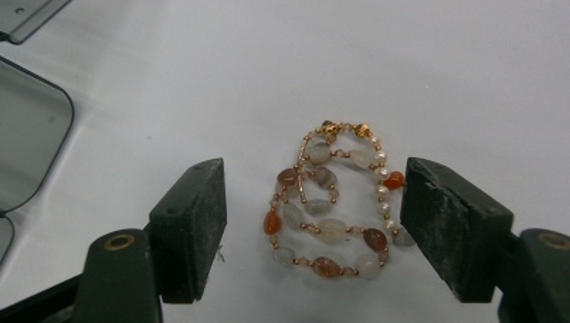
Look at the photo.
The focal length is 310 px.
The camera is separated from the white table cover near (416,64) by 13.3cm.
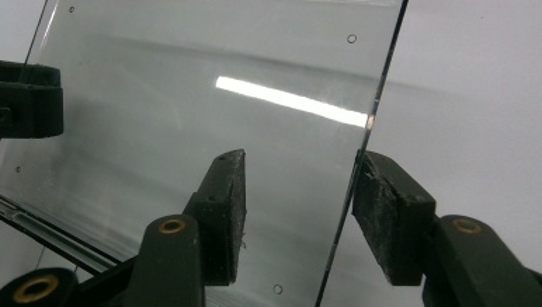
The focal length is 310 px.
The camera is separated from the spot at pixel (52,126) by 13.1cm.
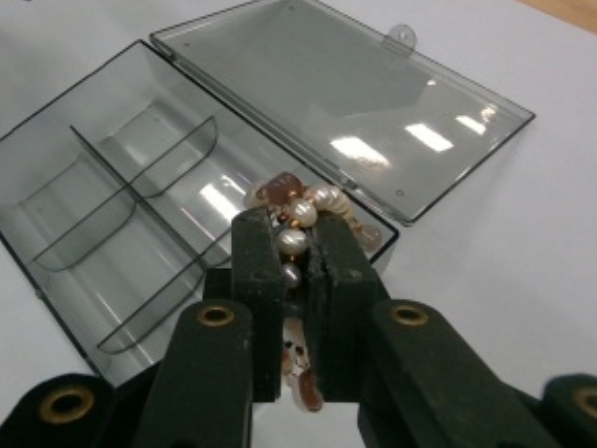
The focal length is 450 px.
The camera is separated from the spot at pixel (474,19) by 30.0cm.
